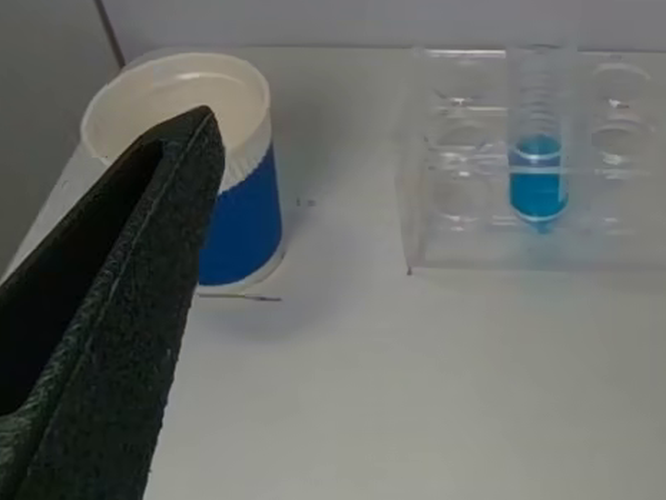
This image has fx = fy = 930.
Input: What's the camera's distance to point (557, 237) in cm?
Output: 45.4
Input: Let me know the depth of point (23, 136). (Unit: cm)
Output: 74.3
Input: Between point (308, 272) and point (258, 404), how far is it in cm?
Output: 7.7
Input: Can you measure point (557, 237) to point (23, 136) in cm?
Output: 45.3
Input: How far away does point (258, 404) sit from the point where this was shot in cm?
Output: 43.3
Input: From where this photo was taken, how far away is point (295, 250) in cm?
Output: 49.3
